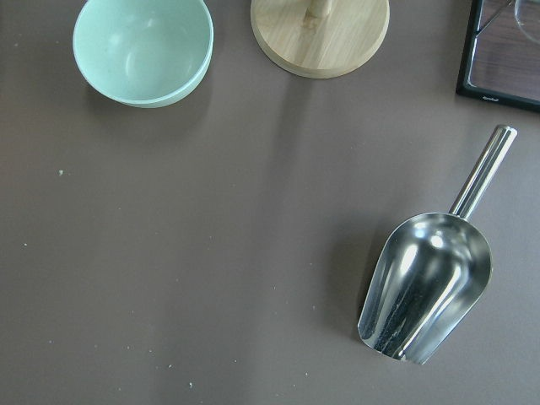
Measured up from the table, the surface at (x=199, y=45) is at 2.9 centimetres.
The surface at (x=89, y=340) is 0.0 centimetres above the table.
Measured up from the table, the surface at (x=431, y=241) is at 2.7 centimetres.
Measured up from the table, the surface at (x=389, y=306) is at 1.8 centimetres.
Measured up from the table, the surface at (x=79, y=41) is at 5.6 centimetres.
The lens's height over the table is 40.0 centimetres.
